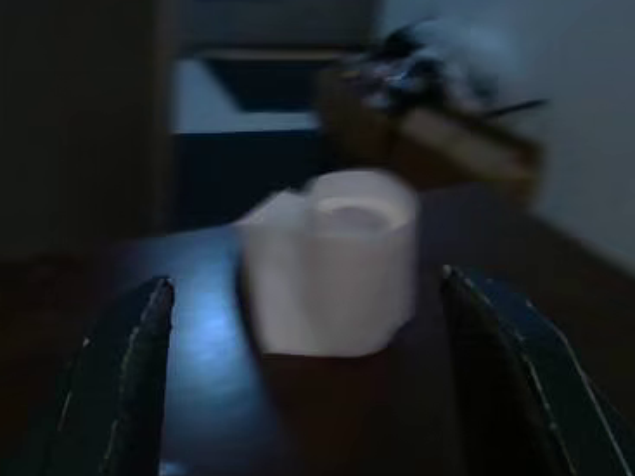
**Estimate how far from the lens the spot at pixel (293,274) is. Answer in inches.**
18.2 in.

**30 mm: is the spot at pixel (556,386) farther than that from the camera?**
Yep.

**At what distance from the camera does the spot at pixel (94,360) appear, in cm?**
8.3 cm.

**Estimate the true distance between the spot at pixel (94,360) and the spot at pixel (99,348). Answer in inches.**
0.1 in.

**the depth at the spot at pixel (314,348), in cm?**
47.2 cm.

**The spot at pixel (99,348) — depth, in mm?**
85 mm.

